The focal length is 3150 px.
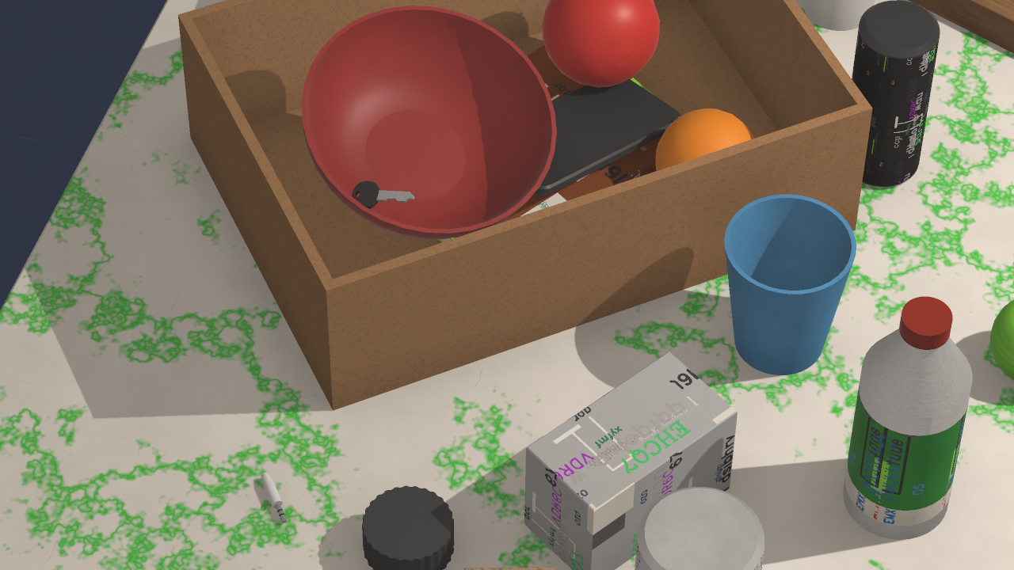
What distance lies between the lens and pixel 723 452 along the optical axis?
6.372 feet

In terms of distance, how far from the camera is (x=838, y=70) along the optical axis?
2051 mm

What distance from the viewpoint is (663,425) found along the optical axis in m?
1.91

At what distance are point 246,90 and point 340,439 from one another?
0.28 m

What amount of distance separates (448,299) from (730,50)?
34.5cm

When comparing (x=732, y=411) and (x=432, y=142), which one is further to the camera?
(x=432, y=142)

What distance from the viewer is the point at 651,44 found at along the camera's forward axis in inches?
83.92

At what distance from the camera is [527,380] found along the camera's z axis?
203.6 cm

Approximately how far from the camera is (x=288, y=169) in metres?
2.15

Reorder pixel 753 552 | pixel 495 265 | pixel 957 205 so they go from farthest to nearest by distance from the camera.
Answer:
pixel 957 205 → pixel 495 265 → pixel 753 552

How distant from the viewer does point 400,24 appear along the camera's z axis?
2077 mm

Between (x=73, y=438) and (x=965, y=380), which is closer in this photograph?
(x=965, y=380)

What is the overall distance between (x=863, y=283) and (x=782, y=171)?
10.8cm

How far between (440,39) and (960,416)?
44.9 centimetres

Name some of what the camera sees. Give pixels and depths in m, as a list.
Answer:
- cup [788, 261]: 2.046 m
- can [895, 85]: 2.065 m

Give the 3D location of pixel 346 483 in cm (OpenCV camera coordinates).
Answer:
(-10.1, 12.5, 198.2)

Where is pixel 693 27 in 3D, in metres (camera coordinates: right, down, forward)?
(0.133, -0.184, 2.239)

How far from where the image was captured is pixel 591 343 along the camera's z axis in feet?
6.75
